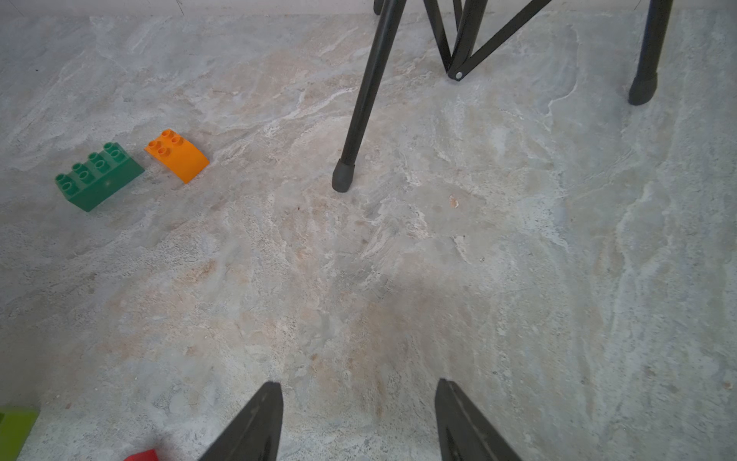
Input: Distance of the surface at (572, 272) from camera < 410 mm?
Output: Yes
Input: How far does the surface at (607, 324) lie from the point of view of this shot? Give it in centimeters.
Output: 18.2 cm
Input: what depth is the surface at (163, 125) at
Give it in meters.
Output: 0.304 m
